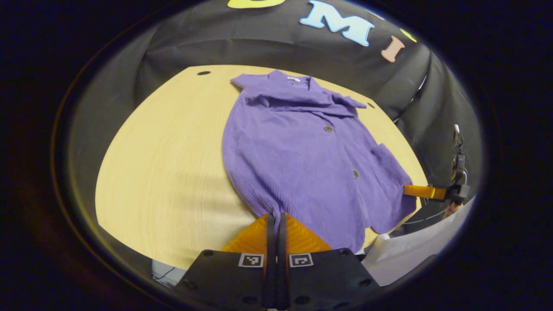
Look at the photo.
Measure how far the spot at pixel <233, 226> and the spot at pixel <256, 185> are from each other. Use centimeters. A rough figure will do.
7 centimetres

If I'm looking through this camera, how far away is the spot at pixel <256, 185>? Use centimeters. A rough figure will do.
18 centimetres

What depth would a depth sensor at the camera report for the spot at pixel <320, 65>? Use centimeters. A rough figure will do.
53 centimetres

Which is further into the scene, the spot at pixel <373, 223> or the spot at pixel <233, 226>?
The spot at pixel <373, 223>

From this vantage point, how far off is the spot at pixel <161, 176>? Use centimeters. A rough figure will do.
16 centimetres

